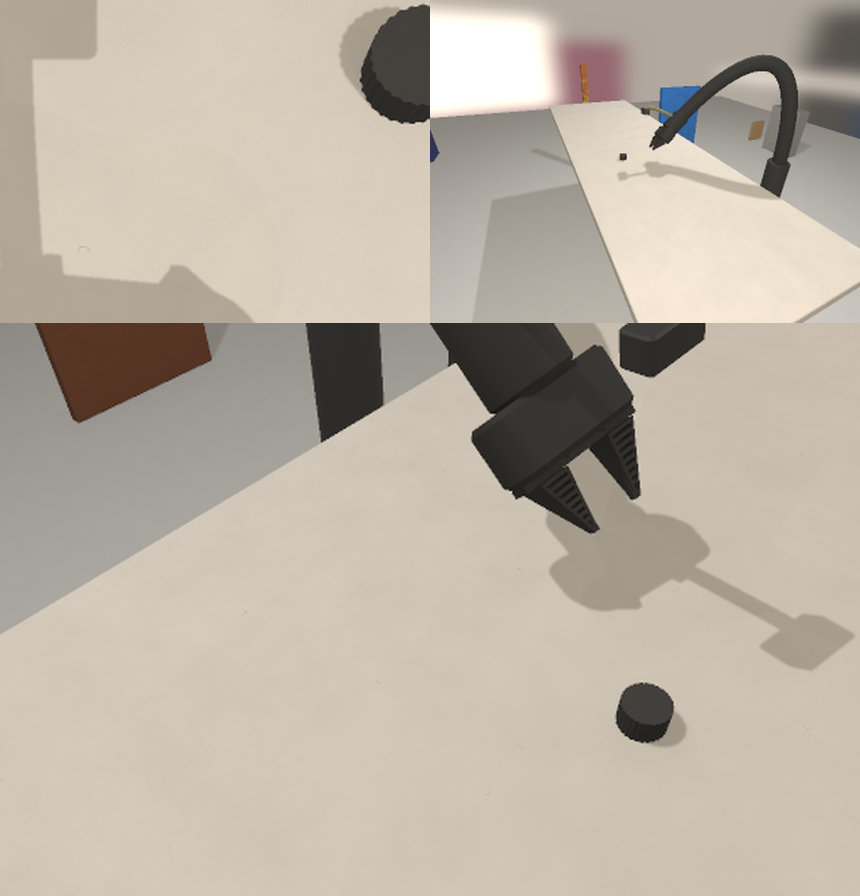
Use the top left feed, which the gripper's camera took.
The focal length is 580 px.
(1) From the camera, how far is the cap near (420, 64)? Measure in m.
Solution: 0.193
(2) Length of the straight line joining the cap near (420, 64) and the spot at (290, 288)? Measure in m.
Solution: 0.084
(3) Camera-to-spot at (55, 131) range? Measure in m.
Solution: 0.219
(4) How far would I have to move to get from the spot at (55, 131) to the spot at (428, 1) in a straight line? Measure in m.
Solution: 0.143
